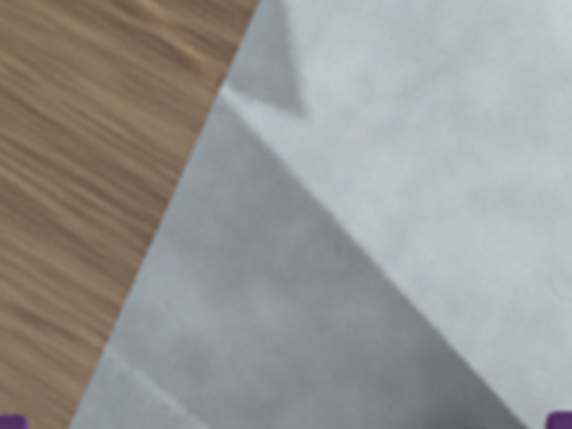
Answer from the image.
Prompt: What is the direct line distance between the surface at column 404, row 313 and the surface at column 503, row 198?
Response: 32 mm

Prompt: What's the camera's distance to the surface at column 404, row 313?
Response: 224 mm

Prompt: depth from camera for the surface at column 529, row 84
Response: 206 mm

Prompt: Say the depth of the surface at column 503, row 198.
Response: 213 mm

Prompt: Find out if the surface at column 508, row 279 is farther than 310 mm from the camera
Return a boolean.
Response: false

